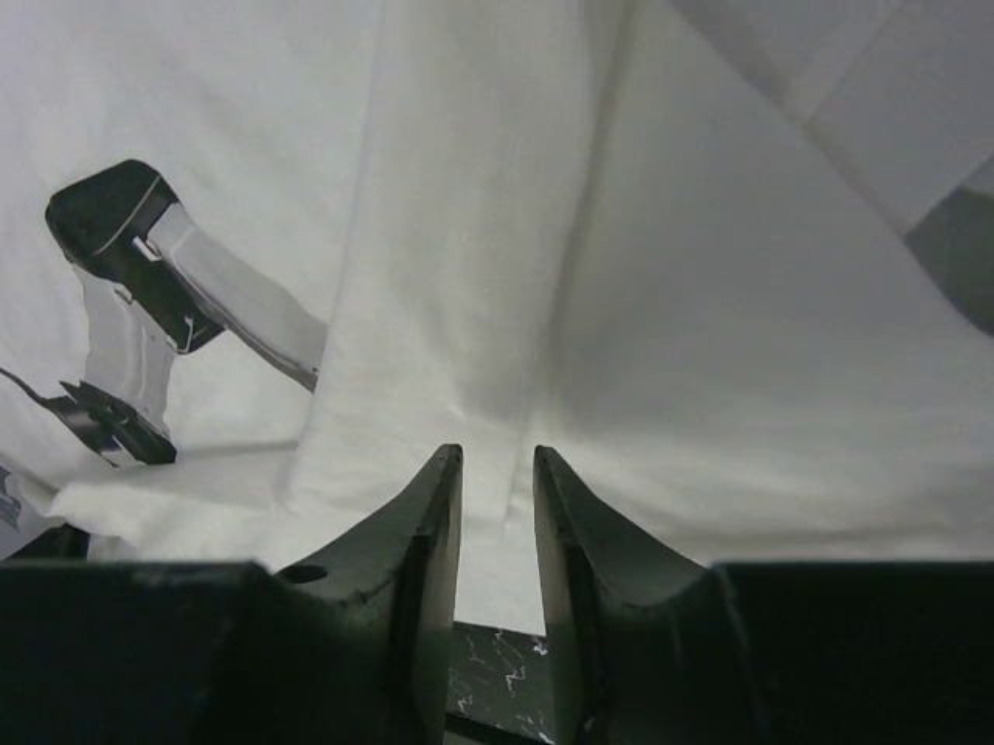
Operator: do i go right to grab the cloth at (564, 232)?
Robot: yes
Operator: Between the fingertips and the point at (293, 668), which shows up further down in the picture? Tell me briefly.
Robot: The point at (293, 668) is further down in the picture.
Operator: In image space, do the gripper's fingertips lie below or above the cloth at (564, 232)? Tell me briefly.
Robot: In the camera image, the gripper's fingertips are below the cloth at (564, 232).
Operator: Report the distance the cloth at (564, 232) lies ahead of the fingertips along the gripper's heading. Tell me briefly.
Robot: Something like 1.7cm.
